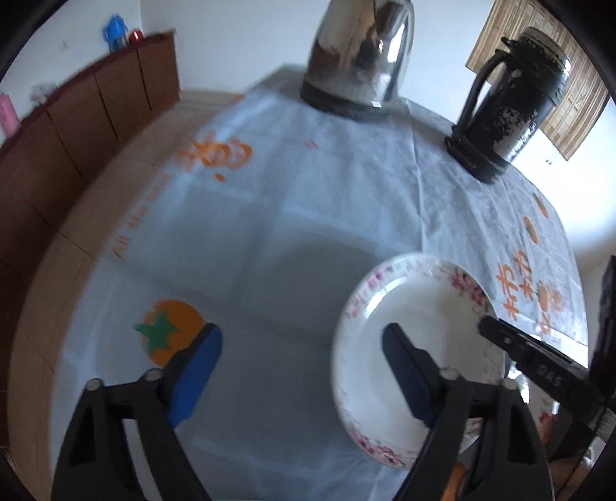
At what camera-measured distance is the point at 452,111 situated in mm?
1106

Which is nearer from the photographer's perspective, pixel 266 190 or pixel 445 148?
pixel 266 190

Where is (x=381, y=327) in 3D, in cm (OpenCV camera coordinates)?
(6.5, 5.2, 17.7)

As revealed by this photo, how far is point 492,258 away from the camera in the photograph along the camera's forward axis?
233mm

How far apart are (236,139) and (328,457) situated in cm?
32.9

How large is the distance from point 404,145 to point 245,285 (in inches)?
11.88

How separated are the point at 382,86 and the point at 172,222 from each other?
34.6 centimetres

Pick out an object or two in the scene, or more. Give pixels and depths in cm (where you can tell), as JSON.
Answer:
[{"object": "pale blue tablecloth", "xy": [308, 230], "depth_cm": 20.5}, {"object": "brown sideboard", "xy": [77, 126]}, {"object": "steel kettle", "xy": [359, 58]}, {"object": "black thermos", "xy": [513, 104]}]

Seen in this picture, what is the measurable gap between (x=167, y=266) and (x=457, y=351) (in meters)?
0.269

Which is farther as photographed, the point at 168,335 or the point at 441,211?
the point at 441,211

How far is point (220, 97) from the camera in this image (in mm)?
1590

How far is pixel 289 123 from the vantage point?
10.86 inches

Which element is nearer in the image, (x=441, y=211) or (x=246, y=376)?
(x=246, y=376)

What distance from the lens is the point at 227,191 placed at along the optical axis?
0.212 metres

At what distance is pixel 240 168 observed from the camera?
0.747ft

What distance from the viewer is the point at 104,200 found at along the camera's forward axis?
42.95 inches

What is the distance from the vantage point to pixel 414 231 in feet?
0.738

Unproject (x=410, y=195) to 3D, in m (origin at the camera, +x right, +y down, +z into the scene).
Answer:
(0.129, -0.081, 0.249)
